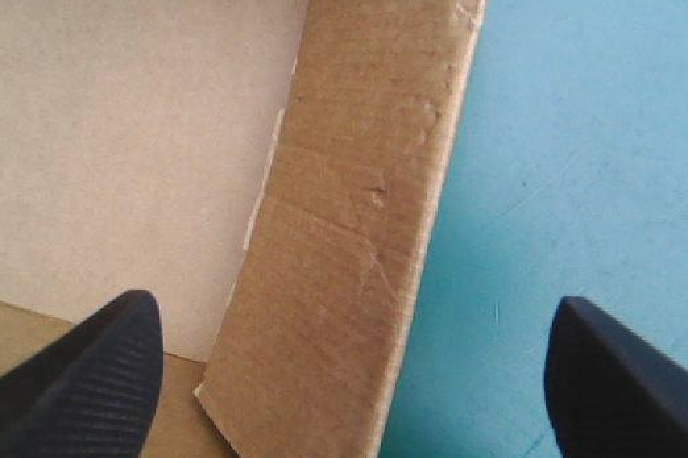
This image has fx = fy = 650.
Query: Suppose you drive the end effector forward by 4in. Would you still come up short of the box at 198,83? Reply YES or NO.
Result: YES
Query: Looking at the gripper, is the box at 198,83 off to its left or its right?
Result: left
